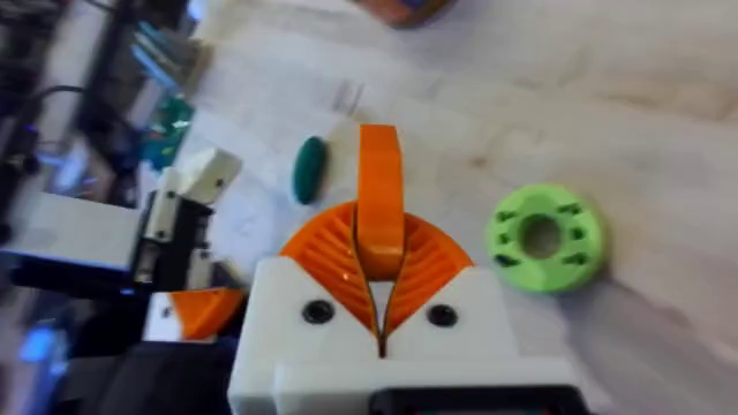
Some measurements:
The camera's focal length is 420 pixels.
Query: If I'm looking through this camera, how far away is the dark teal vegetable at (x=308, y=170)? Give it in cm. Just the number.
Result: 54.2
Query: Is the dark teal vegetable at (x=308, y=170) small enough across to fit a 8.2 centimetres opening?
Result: Yep.
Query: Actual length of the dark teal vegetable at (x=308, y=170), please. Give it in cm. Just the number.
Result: 8.9
